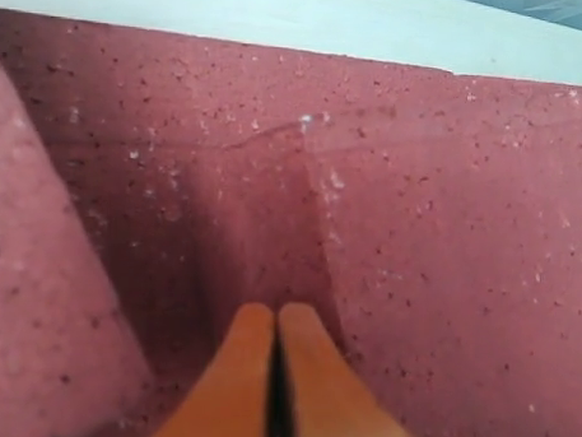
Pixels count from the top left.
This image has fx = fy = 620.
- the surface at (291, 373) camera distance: 9.1 cm
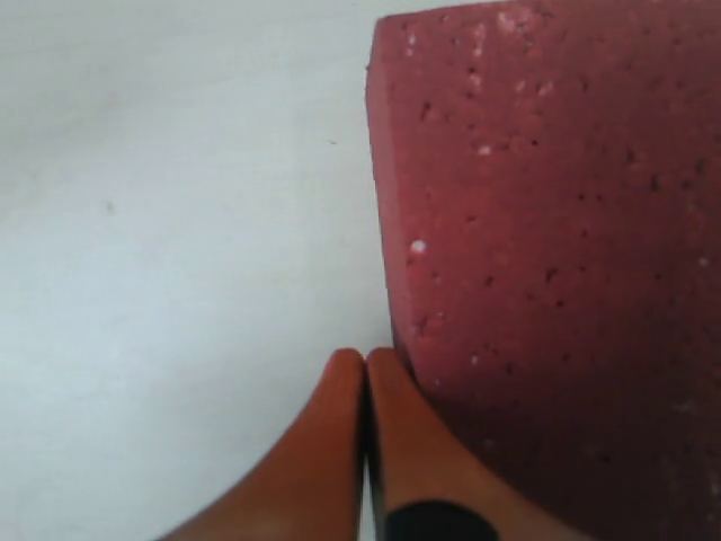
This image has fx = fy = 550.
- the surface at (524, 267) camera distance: 10.5 cm
